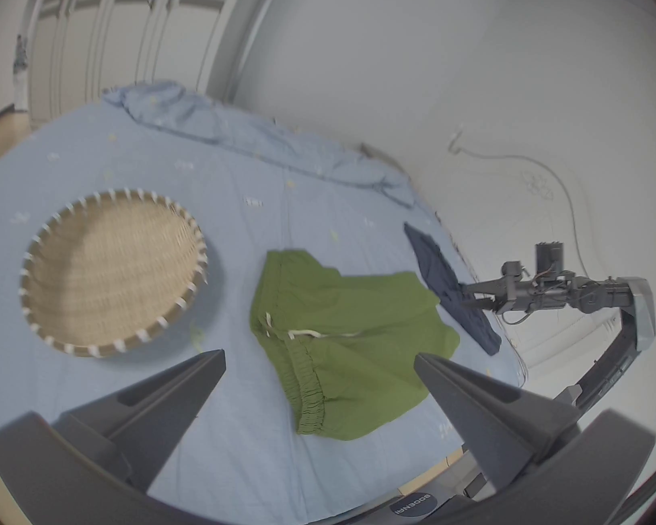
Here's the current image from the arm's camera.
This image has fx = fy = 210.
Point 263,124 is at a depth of 70.9 cm.
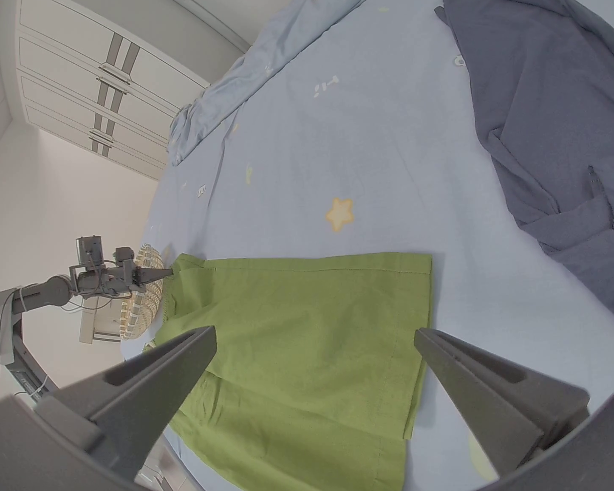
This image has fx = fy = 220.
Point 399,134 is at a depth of 19.6 cm.
